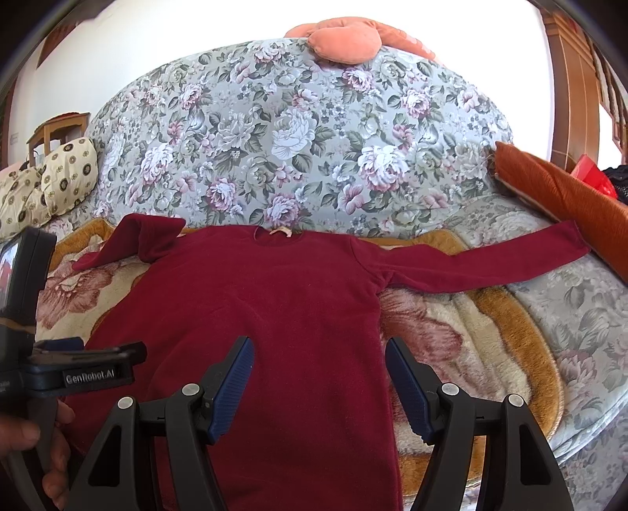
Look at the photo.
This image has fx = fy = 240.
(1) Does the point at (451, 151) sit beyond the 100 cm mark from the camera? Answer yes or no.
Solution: No.
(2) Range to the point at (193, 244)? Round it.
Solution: 42 cm.
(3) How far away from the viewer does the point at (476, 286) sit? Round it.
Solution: 29 cm.
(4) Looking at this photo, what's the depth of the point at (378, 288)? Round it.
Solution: 31 cm.
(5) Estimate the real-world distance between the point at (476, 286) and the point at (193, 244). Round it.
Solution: 49 cm.
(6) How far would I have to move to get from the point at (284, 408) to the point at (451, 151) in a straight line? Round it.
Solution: 63 cm.
